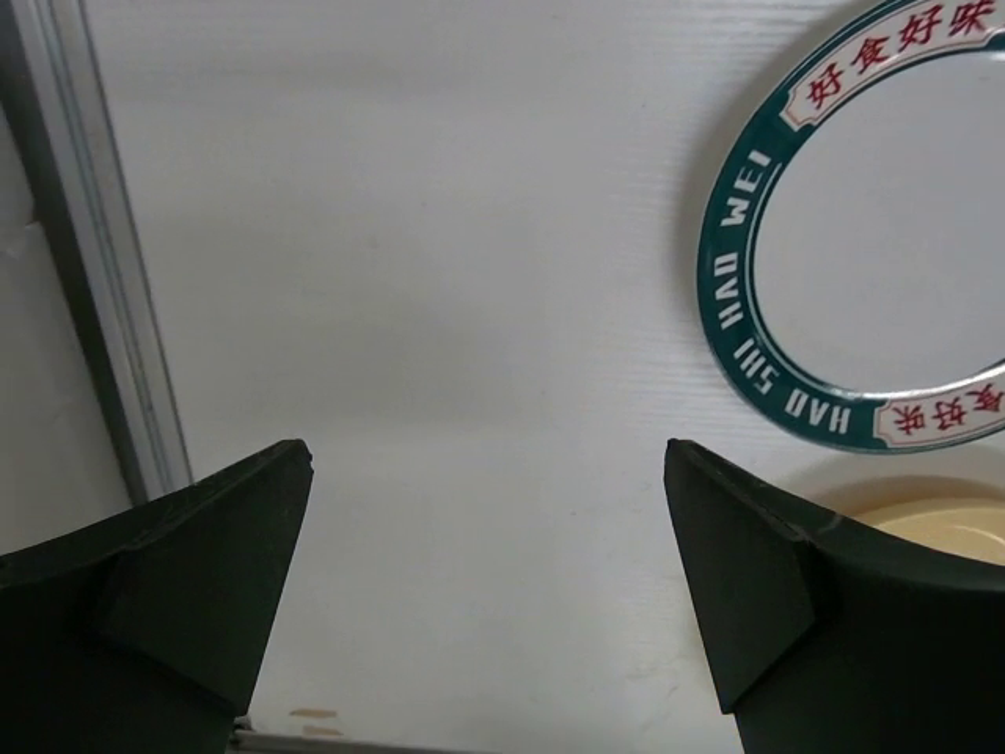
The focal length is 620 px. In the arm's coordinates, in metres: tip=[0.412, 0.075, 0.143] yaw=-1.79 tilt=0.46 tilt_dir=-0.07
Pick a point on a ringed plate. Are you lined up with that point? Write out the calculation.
Ringed plate: pixel (880, 236)
Where the gripper would land: (514, 301)
Gap right in the picture ≈ 0.144 m
Gap up in the picture ≈ 0.029 m
Picture right, in the arm's axes = (cos(yaw), sin(yaw)) = (cos(-1.79), sin(-1.79)) = (-0.217, -0.976)
Picture up, in the arm's axes = (-sin(yaw), cos(yaw)) = (0.976, -0.217)
Move = gap right × picture right + gap up × picture up = 0.144 × (-0.217, -0.976) + 0.029 × (0.976, -0.217) = (-0.003, -0.147) m
New position = tip + move = (0.412, 0.075) + (-0.003, -0.147) = (0.409, -0.072) m
Distance to move = √((-0.003)² + (-0.147)²) = 0.147 m
Lined up (within 0.02 m)? 0.147 ≥ 0.02, so no
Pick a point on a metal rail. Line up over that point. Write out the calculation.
Metal rail: pixel (95, 267)
Where the gripper would land: (514, 301)
Gap right in the picture ≈ -0.201 m
Gap up in the picture ≈ 0.009 m
Picture right, in the arm's axes = (cos(yaw), sin(yaw)) = (cos(-1.79), sin(-1.79)) = (-0.217, -0.976)
Picture up, in the arm's axes = (-sin(yaw), cos(yaw)) = (0.976, -0.217)
Move = gap right × picture right + gap up × picture up = -0.201 × (-0.217, -0.976) + 0.009 × (0.976, -0.217) = (0.052, 0.194) m
New position = tip + move = (0.412, 0.075) + (0.052, 0.194) = (0.464, 0.269) m
Distance to move = √(0.052² + 0.194²) = 0.201 m
Lined up before moving (within 0.02 m)? 0.201 ≥ 0.02, so no
